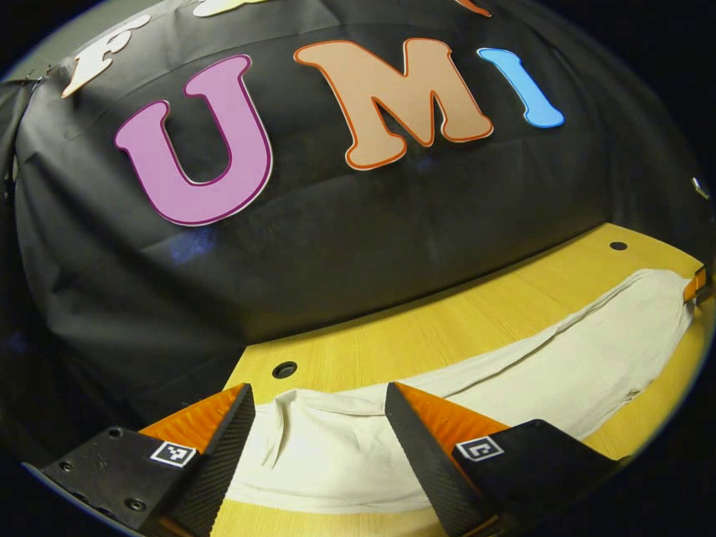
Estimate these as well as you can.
Query: Camera-to-pixel 209,417 range? Reply in plain English.
Result: 8.9 cm or so.
Query: How long would a straight line from the yellow wooden table seen at 388,333 to pixel 297,271 be? Reply in plain English.
Result: Somewhere around 21.5 cm.
Query: What's nearer the camera in this picture, pixel 90,317 or pixel 115,399? Reply in plain English.
Result: Should be pixel 90,317.
Query: Roughly how far is pixel 343,94 from pixel 115,399 in the actual scene? Reply in plain English.
Result: The distance is about 102.4 cm.
